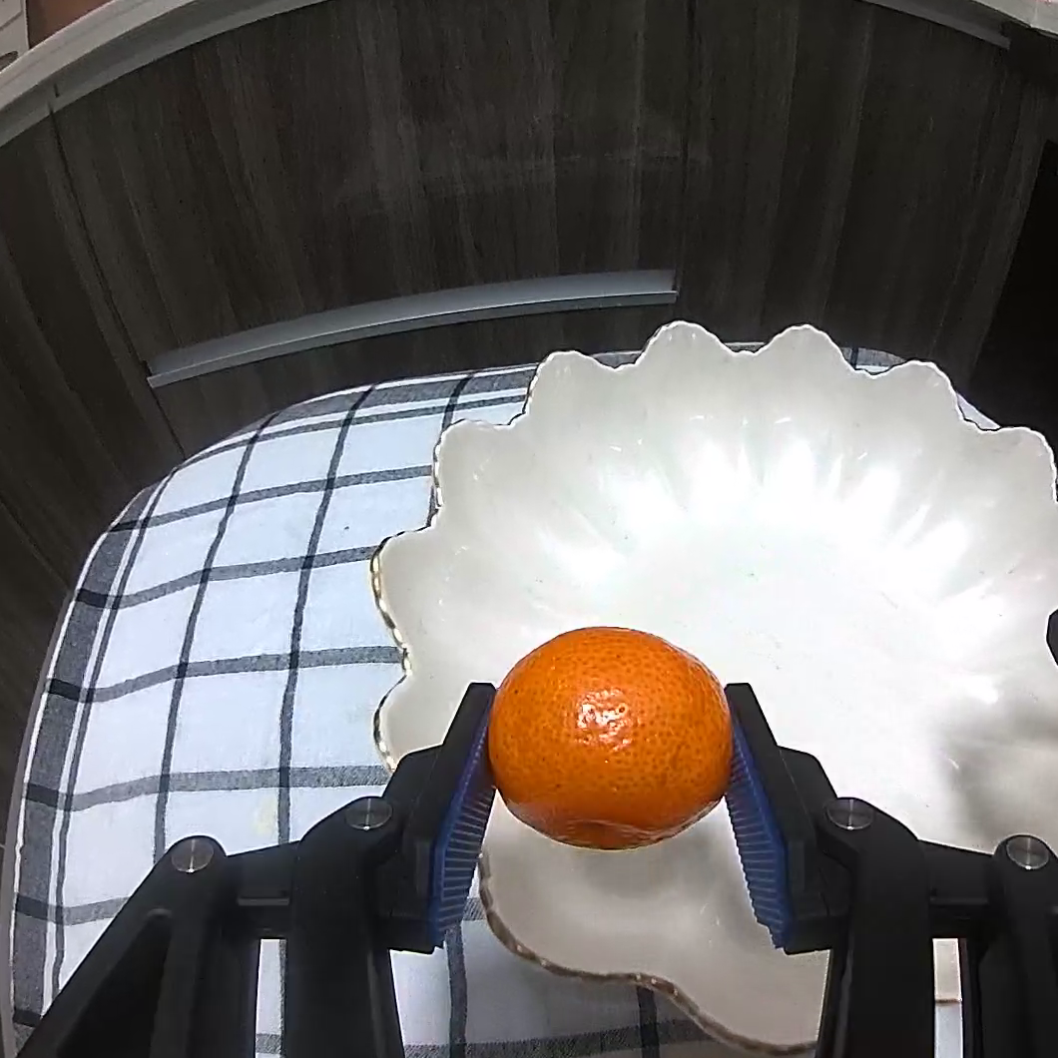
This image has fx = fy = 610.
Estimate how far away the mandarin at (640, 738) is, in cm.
9.8
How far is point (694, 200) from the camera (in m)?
0.52
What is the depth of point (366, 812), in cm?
7.2
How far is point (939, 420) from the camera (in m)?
0.26
